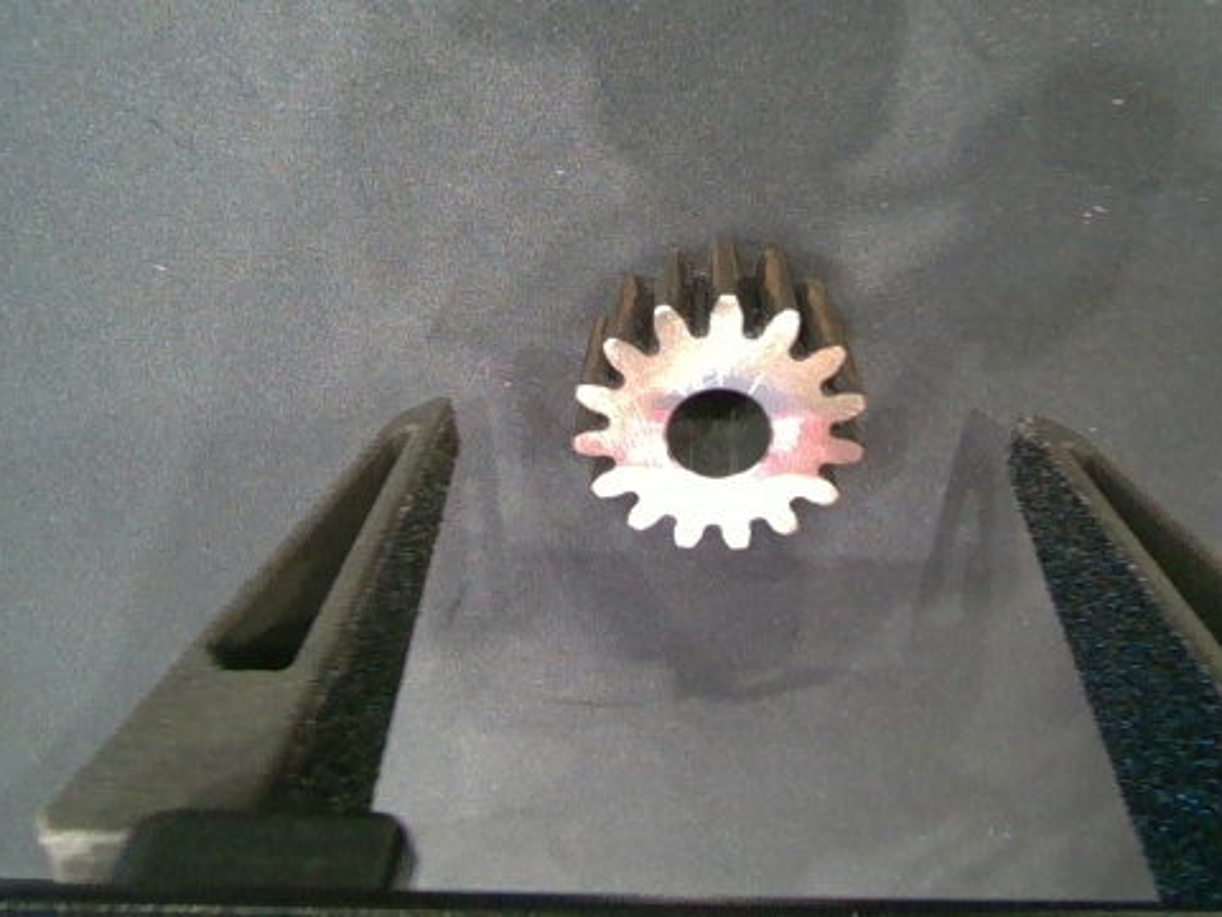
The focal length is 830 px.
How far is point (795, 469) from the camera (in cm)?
12.3
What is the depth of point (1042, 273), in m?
0.129
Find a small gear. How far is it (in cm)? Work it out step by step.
Pixel: (729, 355)
Endpoints: (577, 448), (846, 353)
Span in pixels = √((846 − 577)² + (448 − 353)²) = 285 px
True span ≈ 4.1 cm
Depth = focal length × true span ÷ span in pixels = 830 × 4.1 ÷ 285 = 11.9 cm
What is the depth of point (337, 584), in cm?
8.8
